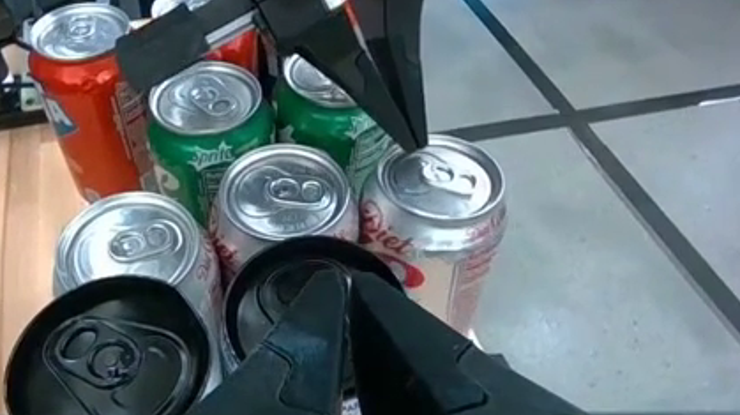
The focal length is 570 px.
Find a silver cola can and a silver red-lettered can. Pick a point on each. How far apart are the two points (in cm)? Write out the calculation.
Silver cola can: at (283, 200), depth ≈ 23.9 cm
Silver red-lettered can: at (433, 200), depth ≈ 24.6 cm
Offset across the image ≈ 6.4 cm
Depth offset = 24.6 − 23.9 = 0.7 cm
Straight-line distance = √(offset across the image² + depth offset²) = √(6.4² + 0.7²) = 6.4 cm
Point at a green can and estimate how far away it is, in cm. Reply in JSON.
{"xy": [212, 117], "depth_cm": 27.1}
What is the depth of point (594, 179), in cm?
180.3
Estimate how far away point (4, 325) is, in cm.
49.3
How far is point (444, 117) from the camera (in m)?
2.001
